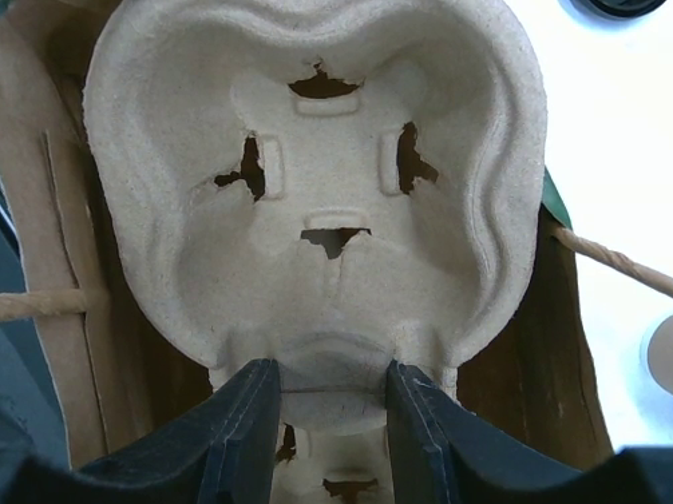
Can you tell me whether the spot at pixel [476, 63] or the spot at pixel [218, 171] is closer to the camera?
That would be the spot at pixel [476, 63].

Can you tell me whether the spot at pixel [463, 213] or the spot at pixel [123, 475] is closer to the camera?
That would be the spot at pixel [123, 475].

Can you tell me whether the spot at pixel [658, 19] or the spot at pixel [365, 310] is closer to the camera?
That would be the spot at pixel [365, 310].

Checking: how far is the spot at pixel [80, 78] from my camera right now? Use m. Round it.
0.13 metres from the camera.

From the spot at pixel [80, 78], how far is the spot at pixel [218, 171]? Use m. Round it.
I'd say 0.04 metres.

